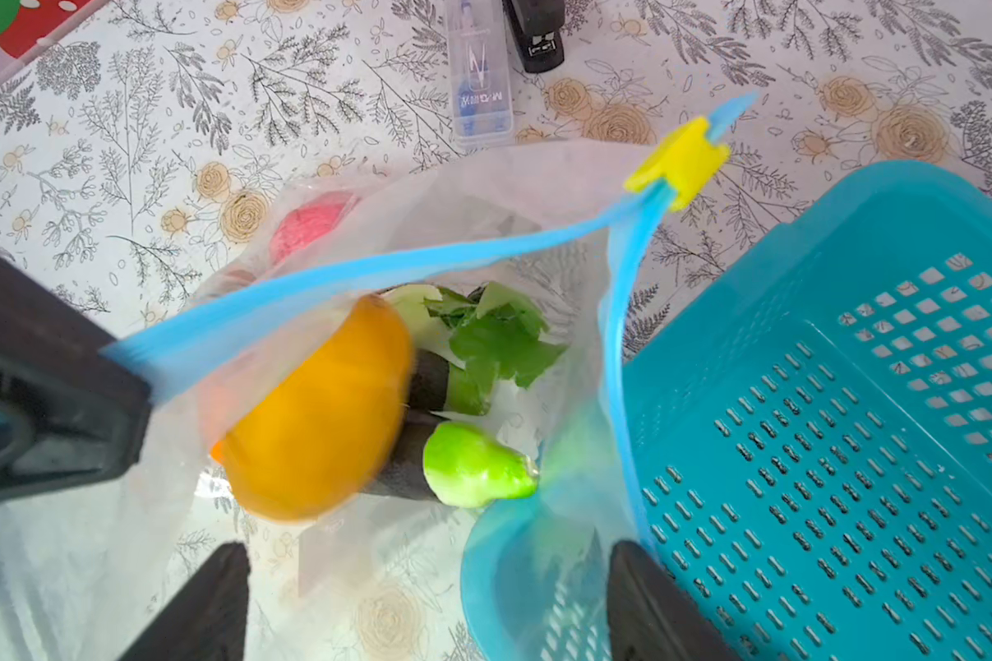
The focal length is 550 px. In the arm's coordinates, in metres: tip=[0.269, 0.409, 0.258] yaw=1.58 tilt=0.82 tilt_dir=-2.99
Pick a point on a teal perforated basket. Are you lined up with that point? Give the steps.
Teal perforated basket: at (932, 437)
Going straight down, the gripper lands at: (474, 518)
Error right in the image: about 0.237 m
Error up in the image: about 0.032 m
Image right, in the arm's axes = (cos(yaw), sin(yaw)) = (cos(1.58), sin(1.58)) = (-0.009, 1.000)
Image up, in the arm's axes = (-sin(yaw), cos(yaw)) = (-1.000, -0.009)
Move = error right * image right + error up * image up = 0.237 * (-0.009, 1.000) + 0.032 * (-1.000, -0.009) = (-0.034, 0.237) m
New position = tip + move = (0.269, 0.409) + (-0.034, 0.237) = (0.235, 0.646) m
Length of the move = sqrt((-0.034)^2 + 0.237^2) = 0.239 m
Lined up (within 0.02 m)? 0.239 >= 0.02, so no
